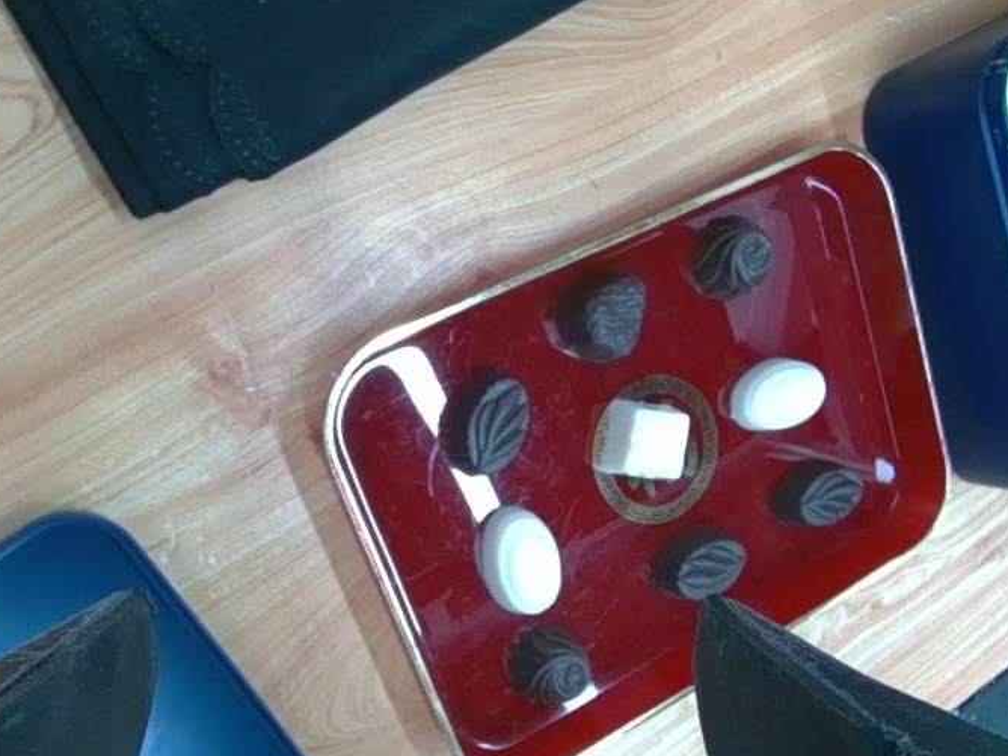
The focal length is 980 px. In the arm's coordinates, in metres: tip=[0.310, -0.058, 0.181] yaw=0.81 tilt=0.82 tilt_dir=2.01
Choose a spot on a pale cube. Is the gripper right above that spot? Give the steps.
Pale cube: at (643, 439)
Going straight down, the gripper lands at: (226, 493)
Gap right in the image ≈ 0.143 m
Gap up in the image ≈ 0.016 m
Image right, in the arm's axes = (cos(yaw), sin(yaw)) = (cos(0.81), sin(0.81)) = (0.689, 0.724)
Image up, in the arm's axes = (-sin(yaw), cos(yaw)) = (-0.724, 0.689)
Move = gap right × image right + gap up × image up = 0.143 × (0.689, 0.724) + 0.016 × (-0.724, 0.689) = (0.087, 0.115) m
New position = tip + move = (0.310, -0.058) + (0.087, 0.115) = (0.397, 0.057) m
Distance to move = √(0.087² + 0.115²) = 0.144 m
Lined up (within 0.02 m)? 0.144 ≥ 0.02, so no
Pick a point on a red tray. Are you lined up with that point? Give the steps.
Red tray: at (854, 264)
Going straight down, the gripper lands at: (226, 493)
Gap right in the image ≈ 0.248 m
Gap up in the image ≈ 0.084 m
Image right, in the arm's axes = (cos(yaw), sin(yaw)) = (cos(0.81), sin(0.81)) = (0.689, 0.724)
Image up, in the arm's axes = (-sin(yaw), cos(yaw)) = (-0.724, 0.689)
Move = gap right × image right + gap up × image up = 0.248 × (0.689, 0.724) + 0.084 × (-0.724, 0.689) = (0.110, 0.237) m
New position = tip + move = (0.310, -0.058) + (0.110, 0.237) = (0.420, 0.179) m
Distance to move = √(0.110² + 0.237²) = 0.261 m
Lined up (within 0.02 m)? 0.261 ≥ 0.02, so no
